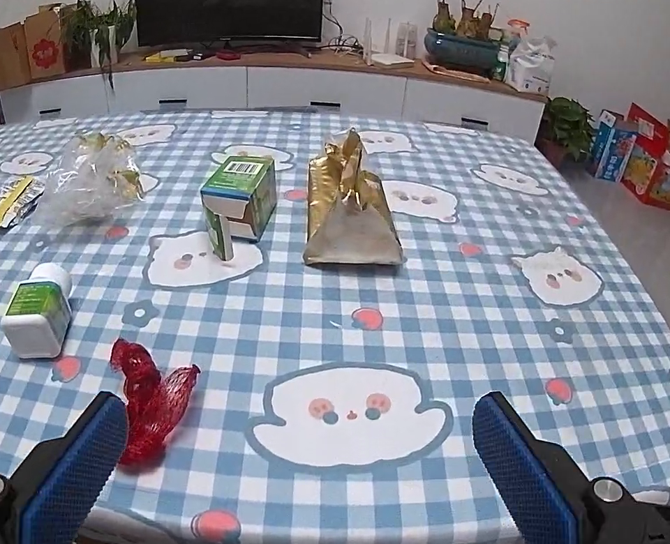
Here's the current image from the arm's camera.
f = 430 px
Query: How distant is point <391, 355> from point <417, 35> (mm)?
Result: 1602 millimetres.
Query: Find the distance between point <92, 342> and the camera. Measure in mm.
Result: 276 millimetres.
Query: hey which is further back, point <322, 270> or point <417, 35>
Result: Point <417, 35>.
